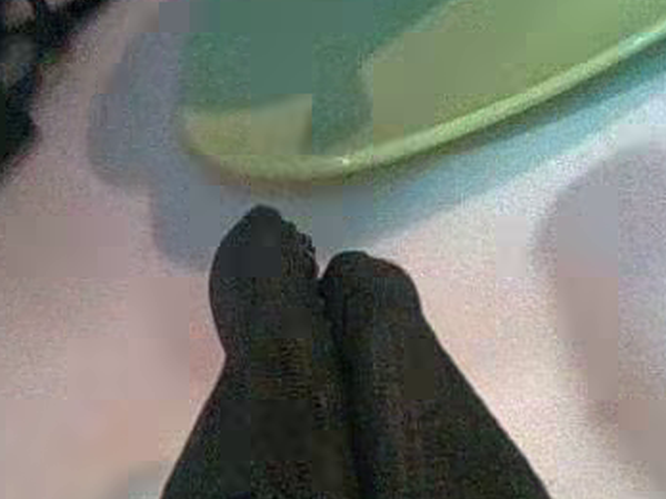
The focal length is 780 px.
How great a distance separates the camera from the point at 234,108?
0.228 m

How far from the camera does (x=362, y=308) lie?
3.38 inches

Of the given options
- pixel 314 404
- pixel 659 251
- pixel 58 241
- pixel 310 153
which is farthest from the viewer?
pixel 58 241

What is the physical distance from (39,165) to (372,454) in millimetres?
273

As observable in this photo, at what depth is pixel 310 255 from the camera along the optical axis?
0.109 m

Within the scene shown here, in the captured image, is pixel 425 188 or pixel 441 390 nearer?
pixel 441 390

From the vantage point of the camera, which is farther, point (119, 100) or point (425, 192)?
point (119, 100)

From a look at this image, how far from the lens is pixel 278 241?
0.097 meters

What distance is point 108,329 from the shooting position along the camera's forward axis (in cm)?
21.3

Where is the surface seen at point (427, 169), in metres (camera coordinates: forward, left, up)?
(0.170, -0.020, 0.017)

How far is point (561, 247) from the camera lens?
5.65 inches

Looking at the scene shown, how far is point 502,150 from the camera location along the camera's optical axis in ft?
0.530

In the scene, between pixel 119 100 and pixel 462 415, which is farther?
pixel 119 100

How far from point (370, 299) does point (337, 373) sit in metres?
0.017

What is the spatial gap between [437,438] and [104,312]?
16.8 centimetres

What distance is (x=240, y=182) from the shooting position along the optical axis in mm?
212

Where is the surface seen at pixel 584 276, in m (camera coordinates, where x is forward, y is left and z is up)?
(0.138, -0.043, -0.005)

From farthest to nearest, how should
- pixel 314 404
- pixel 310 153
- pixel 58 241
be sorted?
pixel 58 241
pixel 310 153
pixel 314 404

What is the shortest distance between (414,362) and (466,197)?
0.293 ft

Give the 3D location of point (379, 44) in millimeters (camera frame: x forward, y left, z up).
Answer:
(202, -12, 53)

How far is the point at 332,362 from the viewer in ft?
0.243

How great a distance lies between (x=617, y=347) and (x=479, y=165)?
1.96 inches
